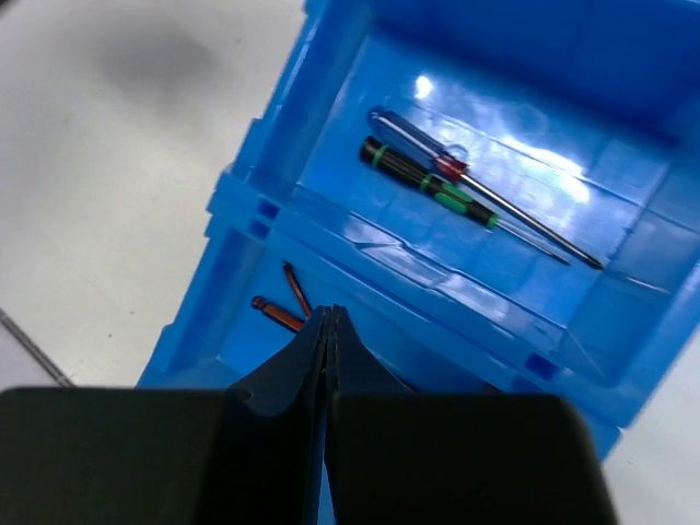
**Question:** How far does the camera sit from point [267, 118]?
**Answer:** Roughly 26.2 centimeters.

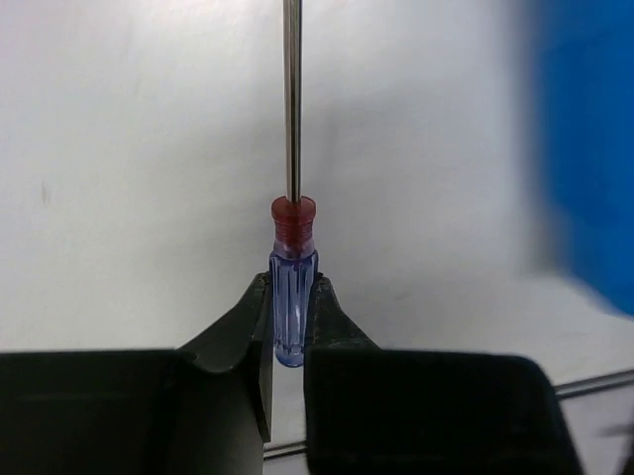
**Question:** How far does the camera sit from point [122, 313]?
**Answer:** Roughly 21.4 centimeters.

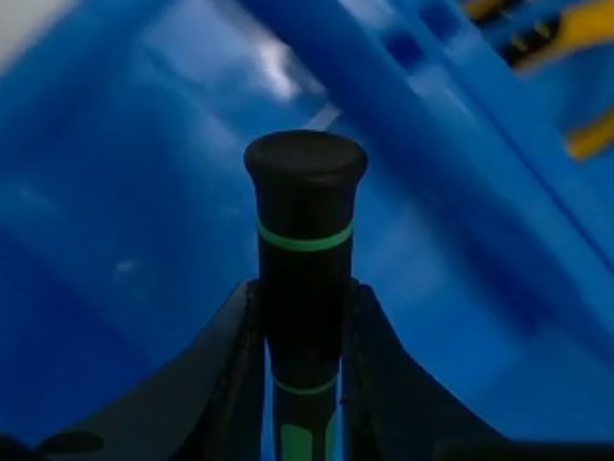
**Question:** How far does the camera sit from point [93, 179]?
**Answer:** Roughly 28.4 centimeters.

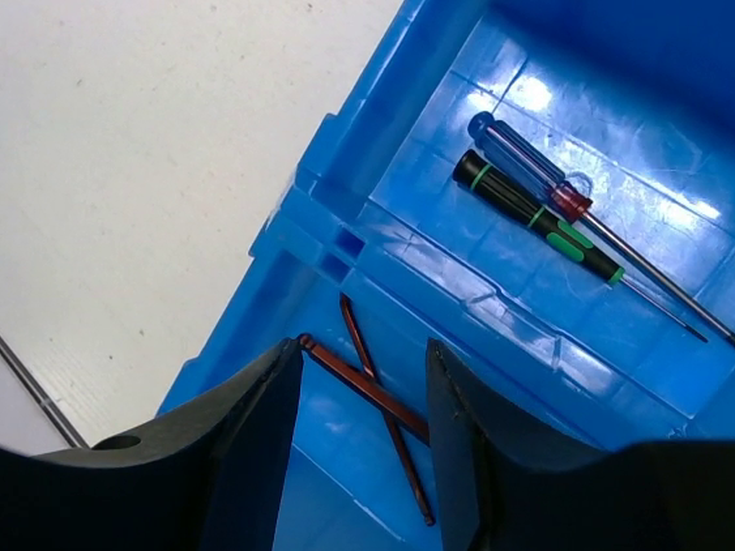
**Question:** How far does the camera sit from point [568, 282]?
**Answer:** Roughly 26.0 centimeters.

